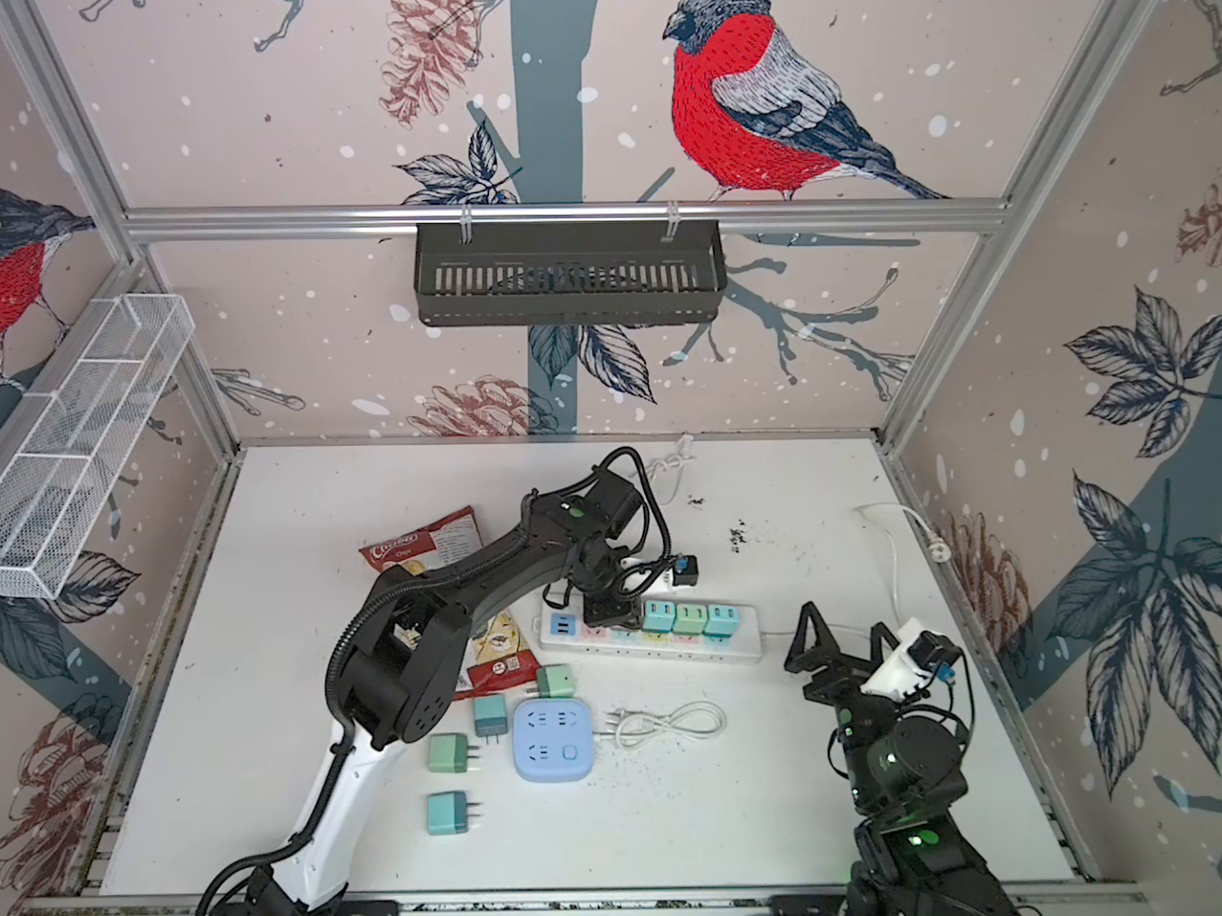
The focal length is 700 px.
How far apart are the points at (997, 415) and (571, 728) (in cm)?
73.6
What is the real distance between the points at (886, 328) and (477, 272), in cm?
65.0
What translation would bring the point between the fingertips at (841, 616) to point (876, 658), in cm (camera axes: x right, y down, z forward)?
4.2, 4.8, 0.5
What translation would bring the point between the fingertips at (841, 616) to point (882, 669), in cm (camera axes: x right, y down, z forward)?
-0.5, 3.5, -10.1
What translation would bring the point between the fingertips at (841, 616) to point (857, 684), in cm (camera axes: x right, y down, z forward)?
-2.5, 5.3, -9.1
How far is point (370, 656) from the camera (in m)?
0.588
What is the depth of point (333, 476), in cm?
120.2
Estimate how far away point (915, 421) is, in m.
1.206
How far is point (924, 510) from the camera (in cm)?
117.7
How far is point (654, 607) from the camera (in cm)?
93.5
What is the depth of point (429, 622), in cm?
61.1
